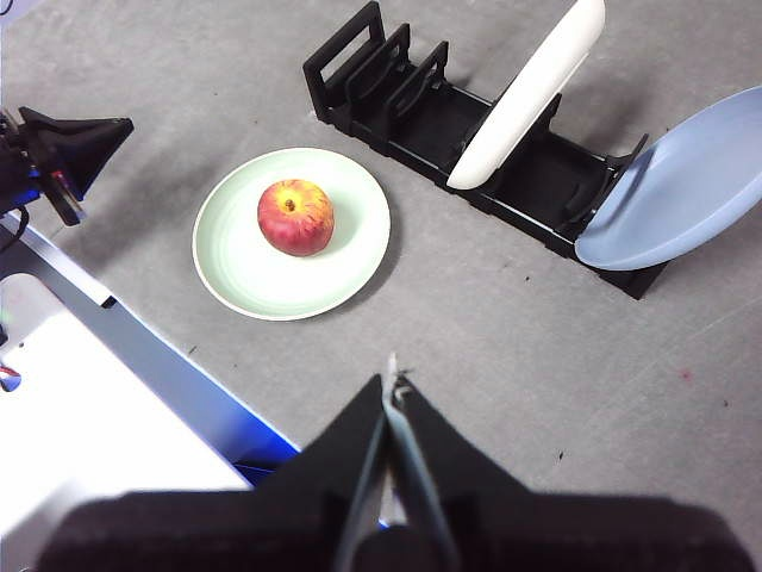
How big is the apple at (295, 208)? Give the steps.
True size ~ 7.3 cm
Edge pixels: (295, 179), (295, 255)
Size in pixels = 255 - 179 = 76 px
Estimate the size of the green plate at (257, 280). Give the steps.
True size ~ 19.7 cm
Edge pixels: (193, 234), (388, 234)
Size in pixels = 388 - 193 = 195 px
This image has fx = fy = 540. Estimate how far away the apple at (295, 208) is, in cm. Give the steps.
Distance = focal length * true size / size in pixels = 540 * 7.3 / 76 = 51.9 cm
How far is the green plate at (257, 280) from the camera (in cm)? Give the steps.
Distance = focal length * true size / size in pixels = 540 * 19.7 / 195 = 54.6 cm
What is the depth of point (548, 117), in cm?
54.9
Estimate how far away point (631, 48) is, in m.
0.639
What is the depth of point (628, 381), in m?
0.471
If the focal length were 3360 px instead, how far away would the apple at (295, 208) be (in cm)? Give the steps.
Distance = focal length * true size / size in pixels = 3360 * 7.3 / 76 = 322.7 cm
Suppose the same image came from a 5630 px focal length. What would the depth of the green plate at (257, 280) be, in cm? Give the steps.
Distance = focal length * true size / size in pixels = 5630 * 19.7 / 195 = 568.8 cm
